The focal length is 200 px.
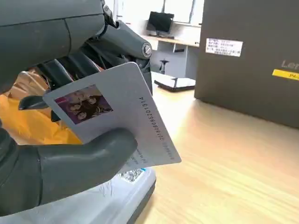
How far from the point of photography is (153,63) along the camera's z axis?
249.4 cm

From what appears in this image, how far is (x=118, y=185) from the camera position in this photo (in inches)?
6.72

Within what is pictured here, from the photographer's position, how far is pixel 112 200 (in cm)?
15.5

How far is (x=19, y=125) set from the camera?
247 mm

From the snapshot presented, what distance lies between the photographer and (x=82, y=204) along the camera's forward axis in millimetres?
149
